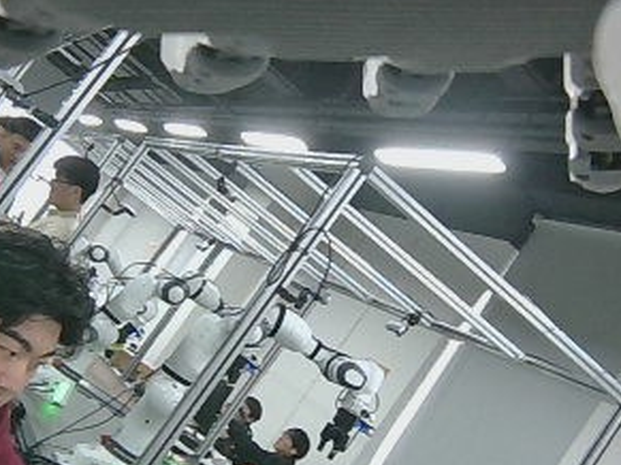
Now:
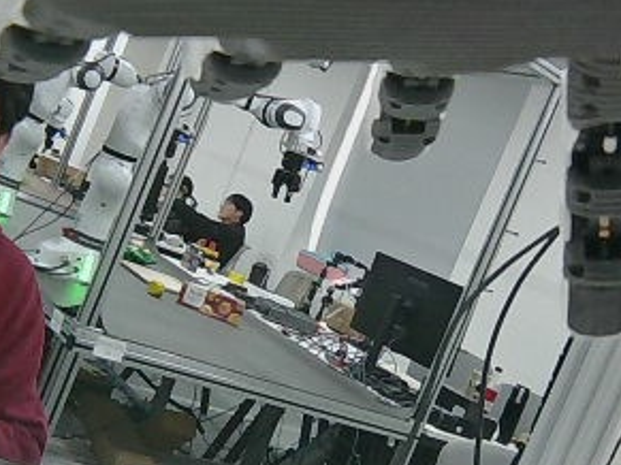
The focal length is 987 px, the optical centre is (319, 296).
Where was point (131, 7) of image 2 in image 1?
on the gripper
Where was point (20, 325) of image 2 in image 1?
out of view
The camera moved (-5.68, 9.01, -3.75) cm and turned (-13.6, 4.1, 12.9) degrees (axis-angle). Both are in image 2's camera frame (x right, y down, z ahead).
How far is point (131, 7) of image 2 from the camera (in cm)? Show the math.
Match in image 1: it moves with the camera, so can't triangulate
Depth by eye ≈ 10.8 cm
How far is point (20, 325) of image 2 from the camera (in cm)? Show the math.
Match in image 1: out of view, so can't triangulate
Depth by eye ≈ 149.4 cm
